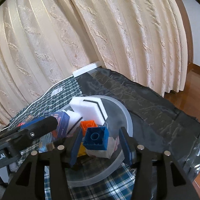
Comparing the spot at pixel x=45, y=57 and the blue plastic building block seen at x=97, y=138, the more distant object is the spot at pixel x=45, y=57.
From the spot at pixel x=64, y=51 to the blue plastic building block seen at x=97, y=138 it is fifty-four centimetres.
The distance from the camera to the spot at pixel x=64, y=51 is forty-eight centimetres.
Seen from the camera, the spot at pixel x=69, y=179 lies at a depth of thirteen centimetres.
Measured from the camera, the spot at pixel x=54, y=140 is fifteen centimetres away.
